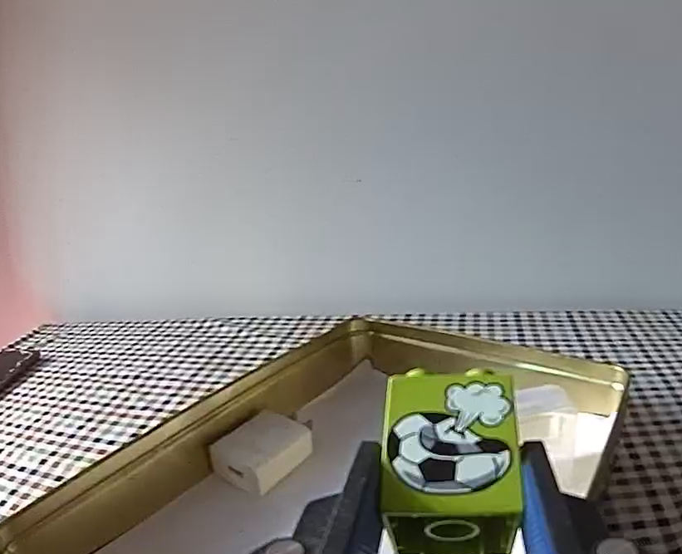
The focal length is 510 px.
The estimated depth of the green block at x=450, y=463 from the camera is 10.7 cm.
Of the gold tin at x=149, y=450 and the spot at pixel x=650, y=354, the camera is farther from the spot at pixel x=650, y=354.
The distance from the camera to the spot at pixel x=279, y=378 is 31.1 cm.
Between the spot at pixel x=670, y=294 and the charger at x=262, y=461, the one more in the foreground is the charger at x=262, y=461.
